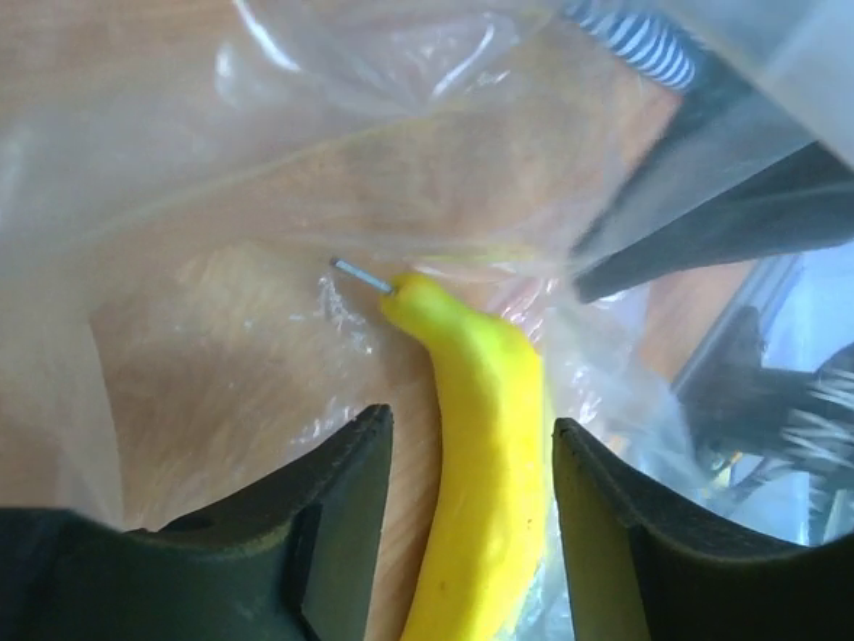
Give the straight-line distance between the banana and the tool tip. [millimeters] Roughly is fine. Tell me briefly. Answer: The separation between the fingertips and the banana measures 52 mm.
